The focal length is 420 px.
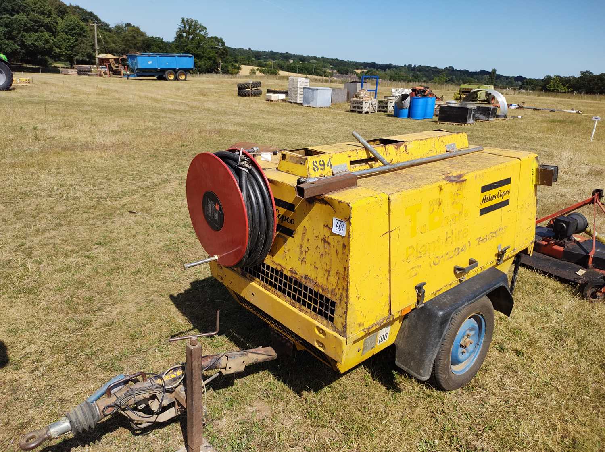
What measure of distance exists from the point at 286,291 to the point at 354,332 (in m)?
0.67

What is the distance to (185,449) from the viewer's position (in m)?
2.93

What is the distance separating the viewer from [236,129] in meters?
16.0

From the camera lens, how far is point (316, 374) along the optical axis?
375 centimetres

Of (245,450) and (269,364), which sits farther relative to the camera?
(269,364)

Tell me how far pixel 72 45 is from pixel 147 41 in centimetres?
2180

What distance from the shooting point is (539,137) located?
17.5m

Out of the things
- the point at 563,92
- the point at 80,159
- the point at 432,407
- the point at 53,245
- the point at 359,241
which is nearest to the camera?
the point at 359,241

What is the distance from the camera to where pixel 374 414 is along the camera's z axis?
3352mm

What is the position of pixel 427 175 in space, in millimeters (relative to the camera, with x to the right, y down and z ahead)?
(1000, -409, 3328)

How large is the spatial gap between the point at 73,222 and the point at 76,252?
1.21 metres

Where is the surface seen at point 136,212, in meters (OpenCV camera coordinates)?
(-2.96, -0.24, 7.41)

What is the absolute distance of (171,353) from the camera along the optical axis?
13.0 ft

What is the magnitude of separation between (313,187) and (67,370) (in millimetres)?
2866

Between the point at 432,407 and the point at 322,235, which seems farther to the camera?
the point at 432,407

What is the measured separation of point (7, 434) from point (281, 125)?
53.5ft

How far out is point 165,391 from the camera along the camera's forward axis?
278 centimetres

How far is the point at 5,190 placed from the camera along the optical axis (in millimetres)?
8016

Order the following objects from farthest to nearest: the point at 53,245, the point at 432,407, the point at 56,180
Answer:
the point at 56,180
the point at 53,245
the point at 432,407

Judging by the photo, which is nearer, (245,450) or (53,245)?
(245,450)

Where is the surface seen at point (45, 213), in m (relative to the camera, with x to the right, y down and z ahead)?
(-4.40, -0.21, 7.11)

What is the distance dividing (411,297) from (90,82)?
114ft

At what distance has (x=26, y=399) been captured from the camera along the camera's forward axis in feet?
11.1
